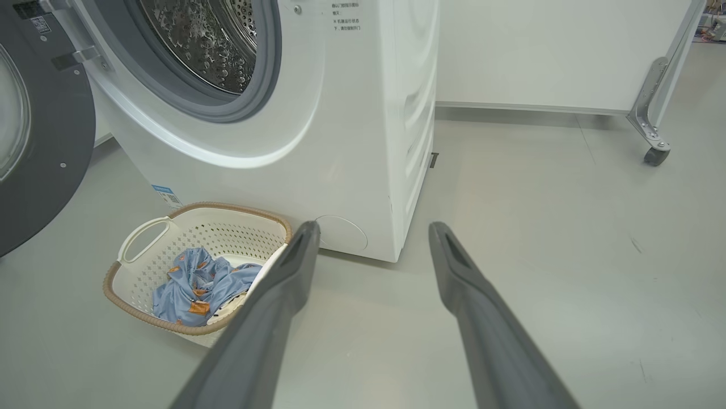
Is the spot at 638,134 farther from the camera than the spot at 383,33, or is it the other way around?
The spot at 638,134 sits farther back.
distance camera the spot at 437,126
About 1.014m from the camera.
does the spot at 98,36 sit closer to the lens than the spot at 645,85 does
Return a boolean.
true
how far between the spot at 383,33 and the spot at 638,134
They're about 1.010m apart.
